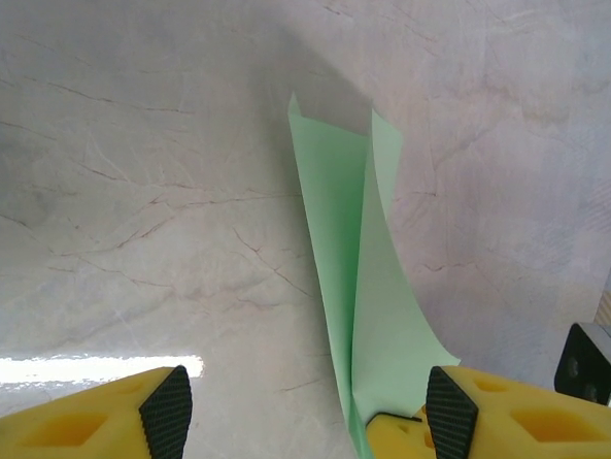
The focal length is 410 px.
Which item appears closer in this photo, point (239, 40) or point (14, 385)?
point (14, 385)

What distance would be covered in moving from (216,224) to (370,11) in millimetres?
121

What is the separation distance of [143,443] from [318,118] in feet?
0.48

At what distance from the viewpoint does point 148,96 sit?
134 mm

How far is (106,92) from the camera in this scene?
126mm

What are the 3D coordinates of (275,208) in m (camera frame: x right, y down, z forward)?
(-0.013, -0.009, 0.177)

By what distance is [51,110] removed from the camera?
0.387ft

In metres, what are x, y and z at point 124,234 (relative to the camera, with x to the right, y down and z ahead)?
(-0.062, 0.002, 0.139)

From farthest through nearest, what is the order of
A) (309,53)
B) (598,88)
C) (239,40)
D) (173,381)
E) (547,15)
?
(598,88) → (547,15) → (309,53) → (239,40) → (173,381)

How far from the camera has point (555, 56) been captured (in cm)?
31.9

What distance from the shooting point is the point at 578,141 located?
15.23 inches

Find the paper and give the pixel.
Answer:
[362, 254]

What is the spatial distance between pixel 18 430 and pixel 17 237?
0.07m

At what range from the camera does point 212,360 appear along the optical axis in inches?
6.81

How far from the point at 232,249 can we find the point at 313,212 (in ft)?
0.14

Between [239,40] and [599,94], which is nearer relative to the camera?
[239,40]

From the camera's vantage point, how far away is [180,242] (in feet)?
0.50

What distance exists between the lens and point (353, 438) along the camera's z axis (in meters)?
0.22
